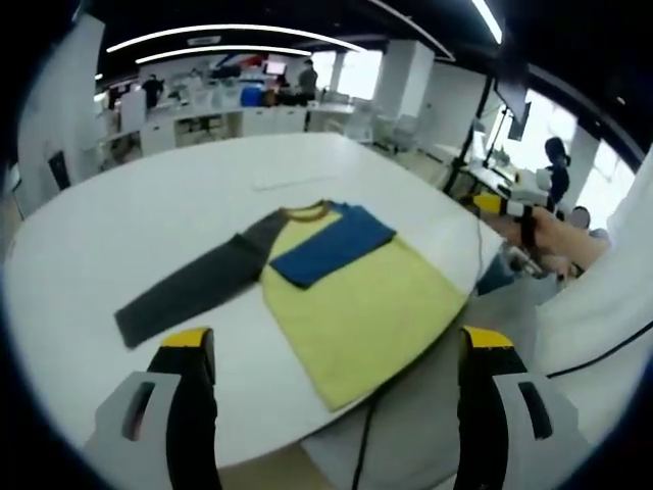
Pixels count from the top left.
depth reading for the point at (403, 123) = 3.38 metres
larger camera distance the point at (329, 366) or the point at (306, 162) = the point at (306, 162)
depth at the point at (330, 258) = 0.44 metres
